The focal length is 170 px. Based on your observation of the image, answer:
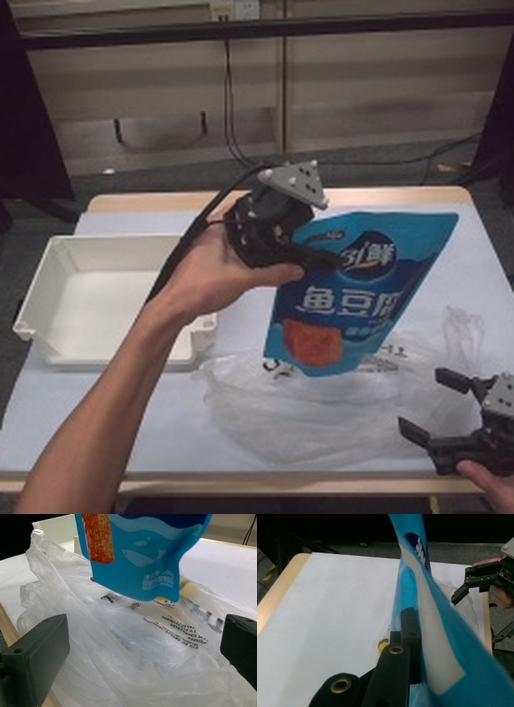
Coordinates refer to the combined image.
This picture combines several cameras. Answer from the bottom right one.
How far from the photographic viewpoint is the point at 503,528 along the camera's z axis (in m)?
1.18

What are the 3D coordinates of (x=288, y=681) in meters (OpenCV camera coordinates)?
(-0.190, 0.141, 0.357)

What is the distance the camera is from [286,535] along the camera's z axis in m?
1.34

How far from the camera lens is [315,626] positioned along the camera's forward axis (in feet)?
1.37

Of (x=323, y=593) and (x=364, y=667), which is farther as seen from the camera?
(x=323, y=593)

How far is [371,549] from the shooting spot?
150.4 cm

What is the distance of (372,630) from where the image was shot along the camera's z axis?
0.39m

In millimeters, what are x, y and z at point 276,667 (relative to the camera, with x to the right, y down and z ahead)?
(-224, 117, 376)

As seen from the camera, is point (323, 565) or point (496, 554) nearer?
point (323, 565)

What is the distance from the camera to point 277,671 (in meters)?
0.37

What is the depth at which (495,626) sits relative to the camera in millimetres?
1061

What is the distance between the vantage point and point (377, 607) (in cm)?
42.3

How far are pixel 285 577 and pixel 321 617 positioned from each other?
8.43 inches

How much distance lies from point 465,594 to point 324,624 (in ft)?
1.03

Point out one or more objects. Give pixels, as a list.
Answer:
- pouch (441, 635)

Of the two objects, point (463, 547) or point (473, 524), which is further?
point (463, 547)

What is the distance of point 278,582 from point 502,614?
1.23 meters

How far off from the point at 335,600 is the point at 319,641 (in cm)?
11.0
